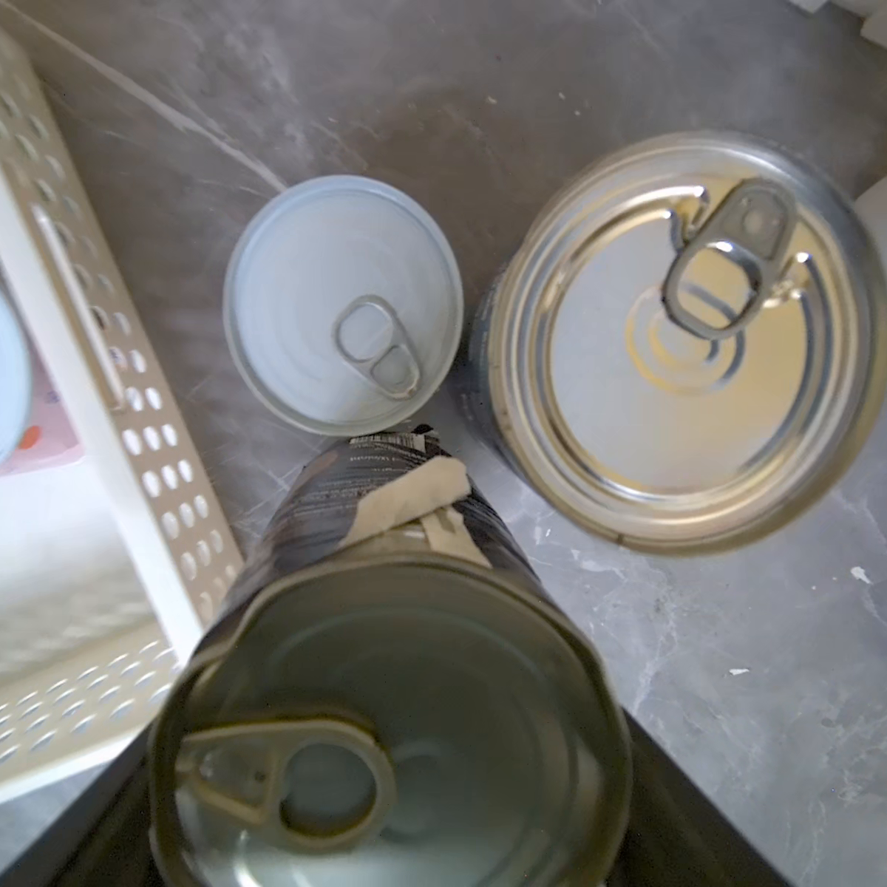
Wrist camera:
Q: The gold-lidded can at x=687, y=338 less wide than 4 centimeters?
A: no
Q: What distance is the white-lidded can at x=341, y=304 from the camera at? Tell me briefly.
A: Somewhere near 15.6 centimeters.
